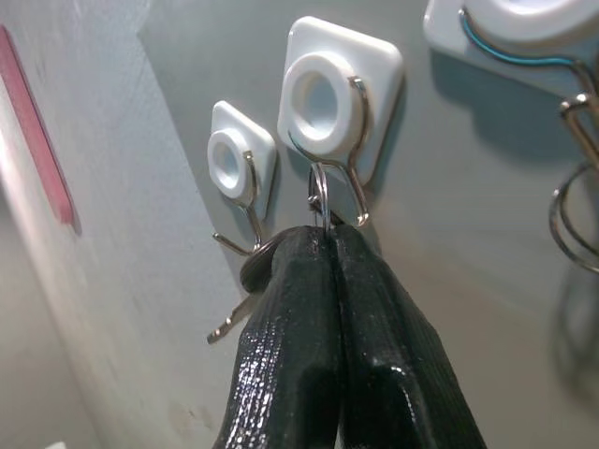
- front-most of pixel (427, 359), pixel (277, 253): pixel (427, 359)
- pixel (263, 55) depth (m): 0.134
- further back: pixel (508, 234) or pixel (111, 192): pixel (111, 192)
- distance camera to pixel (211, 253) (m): 0.232
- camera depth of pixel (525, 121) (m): 0.076
